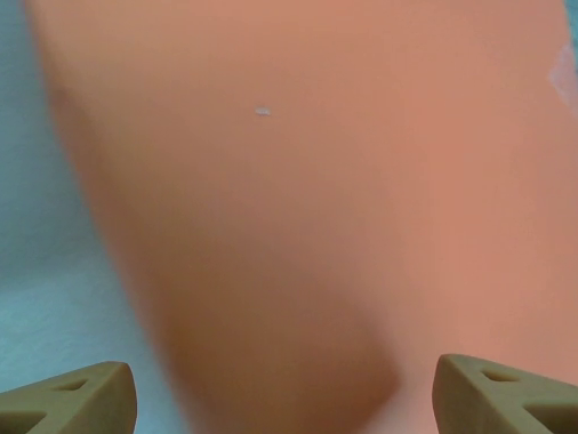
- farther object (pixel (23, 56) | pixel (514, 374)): Pixel (23, 56)
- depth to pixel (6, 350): 13cm
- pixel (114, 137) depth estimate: 14cm
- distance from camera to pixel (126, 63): 14cm
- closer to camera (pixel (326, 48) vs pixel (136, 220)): Pixel (136, 220)
